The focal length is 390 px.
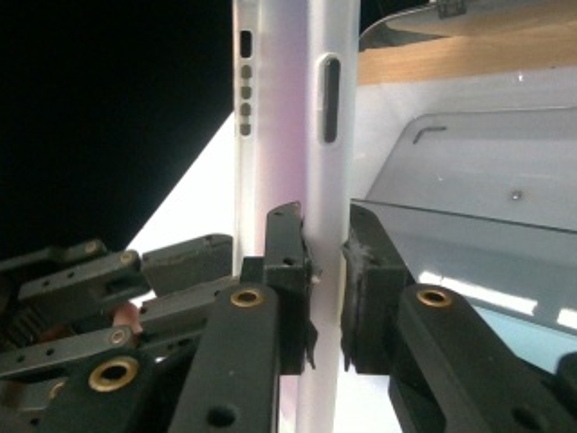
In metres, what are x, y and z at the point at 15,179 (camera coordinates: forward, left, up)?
(0.650, 0.464, 0.063)

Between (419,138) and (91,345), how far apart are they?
303 mm

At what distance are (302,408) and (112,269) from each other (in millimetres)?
106

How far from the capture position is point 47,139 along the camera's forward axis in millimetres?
669

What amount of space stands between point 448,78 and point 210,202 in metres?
0.285

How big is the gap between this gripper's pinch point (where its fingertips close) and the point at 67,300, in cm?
11.3

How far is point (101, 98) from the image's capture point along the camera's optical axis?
0.713 meters

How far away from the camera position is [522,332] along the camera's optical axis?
21.4 centimetres

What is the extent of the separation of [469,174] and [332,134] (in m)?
0.249

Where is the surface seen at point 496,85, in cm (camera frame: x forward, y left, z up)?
(33.4, -17.6, 11.1)

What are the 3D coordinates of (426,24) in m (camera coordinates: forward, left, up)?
(0.285, -0.100, 0.139)

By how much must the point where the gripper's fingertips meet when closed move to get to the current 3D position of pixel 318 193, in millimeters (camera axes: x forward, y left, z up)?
(-29, 0, 11)

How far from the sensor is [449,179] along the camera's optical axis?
0.301 m

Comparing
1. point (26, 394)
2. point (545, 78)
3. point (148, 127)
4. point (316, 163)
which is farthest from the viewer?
point (148, 127)

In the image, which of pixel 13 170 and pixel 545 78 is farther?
pixel 13 170

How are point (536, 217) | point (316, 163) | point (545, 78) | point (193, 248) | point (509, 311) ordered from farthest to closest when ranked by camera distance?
point (545, 78)
point (536, 217)
point (509, 311)
point (193, 248)
point (316, 163)

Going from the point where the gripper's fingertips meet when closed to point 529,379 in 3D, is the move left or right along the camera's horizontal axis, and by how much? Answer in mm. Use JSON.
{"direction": "right", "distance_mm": 26}

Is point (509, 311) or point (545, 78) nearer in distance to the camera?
point (509, 311)

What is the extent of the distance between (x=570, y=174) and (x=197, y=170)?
0.417 meters

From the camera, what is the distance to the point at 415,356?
0.213 feet

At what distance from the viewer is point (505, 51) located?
0.369 m

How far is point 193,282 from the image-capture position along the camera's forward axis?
0.163 metres

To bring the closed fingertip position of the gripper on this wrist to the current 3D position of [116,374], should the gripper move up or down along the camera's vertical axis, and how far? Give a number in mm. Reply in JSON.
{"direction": "down", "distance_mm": 17}

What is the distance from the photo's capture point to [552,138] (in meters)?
0.276

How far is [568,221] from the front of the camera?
0.775 feet

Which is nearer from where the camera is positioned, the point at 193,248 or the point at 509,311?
the point at 193,248

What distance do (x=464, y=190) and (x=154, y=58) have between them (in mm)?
681
